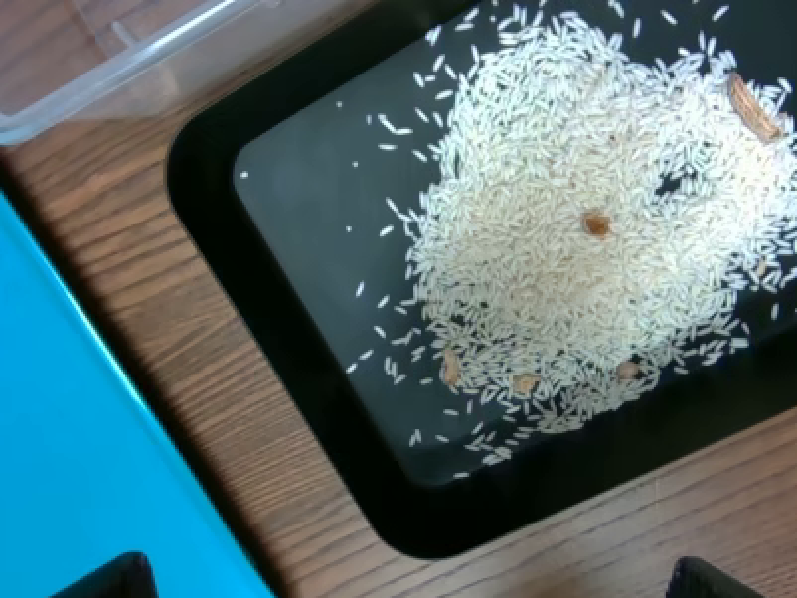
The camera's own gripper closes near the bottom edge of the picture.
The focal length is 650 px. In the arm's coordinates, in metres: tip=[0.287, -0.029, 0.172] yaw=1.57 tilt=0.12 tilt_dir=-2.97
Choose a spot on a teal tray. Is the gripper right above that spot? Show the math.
Teal tray: pixel (36, 483)
Where the gripper would land: (419, 308)
Gap right in the picture ≈ -0.177 m
Gap up in the picture ≈ -0.086 m
Picture right, in the arm's axes = (cos(yaw), sin(yaw)) = (cos(1.57), sin(1.57)) = (0.001, 1.000)
Picture up, in the arm's axes = (-sin(yaw), cos(yaw)) = (-1.000, 0.001)
Move = gap right * picture right + gap up * picture up = -0.177 * (0.001, 1.000) + (-0.086) * (-1.000, 0.001) = (0.086, -0.177) m
Target = tip + move = (0.287, -0.029) + (0.086, -0.177) = (0.373, -0.206) m
Distance to move = sqrt(0.086^2 + (-0.177)^2) = 0.197 m
Lined up (within 0.02 m)? 0.197 >= 0.02, so no
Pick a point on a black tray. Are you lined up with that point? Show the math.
Black tray: pixel (434, 519)
Where the gripper would land: (419, 308)
Gap right in the picture ≈ 0.008 m
Gap up in the picture ≈ -0.092 m
Picture right, in the arm's axes = (cos(yaw), sin(yaw)) = (cos(1.57), sin(1.57)) = (0.001, 1.000)
Picture up, in the arm's axes = (-sin(yaw), cos(yaw)) = (-1.000, 0.001)
Move = gap right * picture right + gap up * picture up = 0.008 * (0.001, 1.000) + (-0.092) * (-1.000, 0.001) = (0.092, 0.008) m
Target = tip + move = (0.287, -0.029) + (0.092, 0.008) = (0.379, -0.021) m
Distance to move = sqrt(0.092^2 + 0.008^2) = 0.092 m
Lined up (within 0.02 m)? 0.092 >= 0.02, so no
